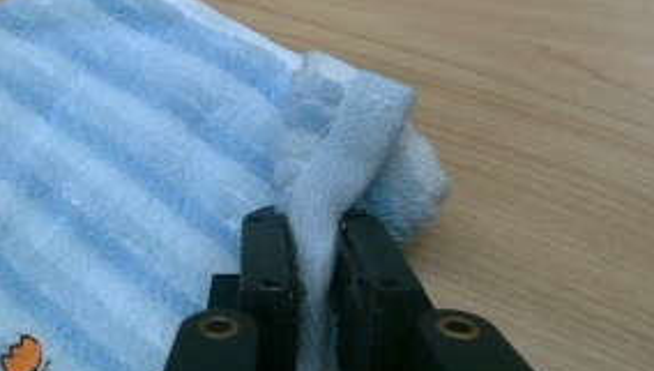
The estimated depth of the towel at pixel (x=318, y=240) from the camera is 0.087 metres.
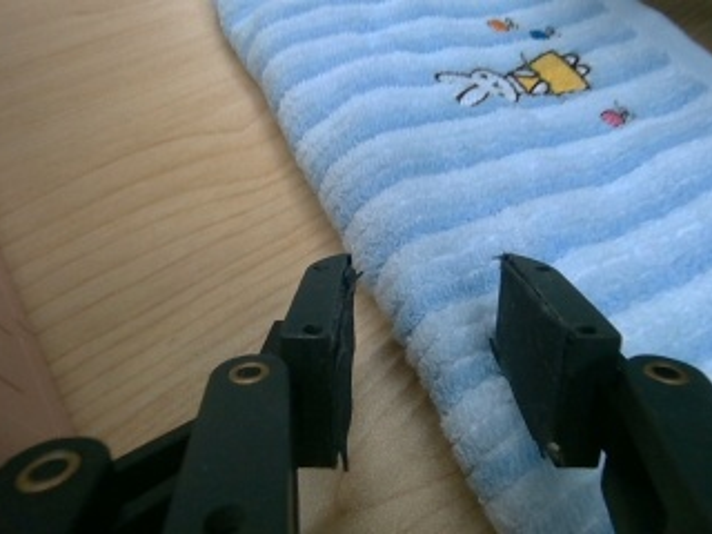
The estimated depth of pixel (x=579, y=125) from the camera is 0.162 metres.
